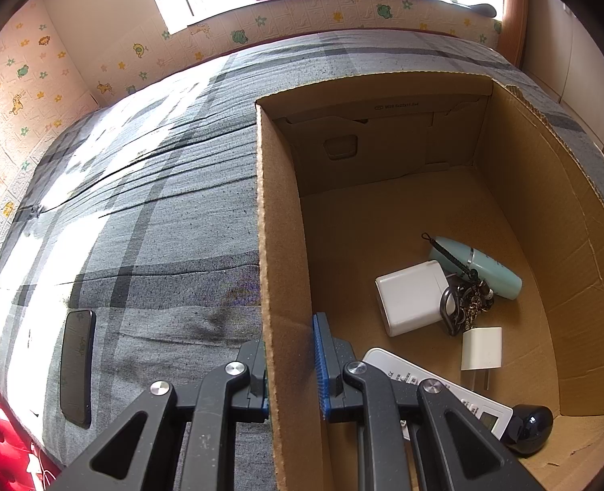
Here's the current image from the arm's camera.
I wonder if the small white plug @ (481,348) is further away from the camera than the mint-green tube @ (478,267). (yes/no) no
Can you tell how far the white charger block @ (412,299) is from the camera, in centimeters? 15.0cm
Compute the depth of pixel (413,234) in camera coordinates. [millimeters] 202mm
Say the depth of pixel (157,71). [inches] 36.3in
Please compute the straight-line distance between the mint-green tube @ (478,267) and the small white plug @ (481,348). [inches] 2.4in
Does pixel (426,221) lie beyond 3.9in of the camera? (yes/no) yes
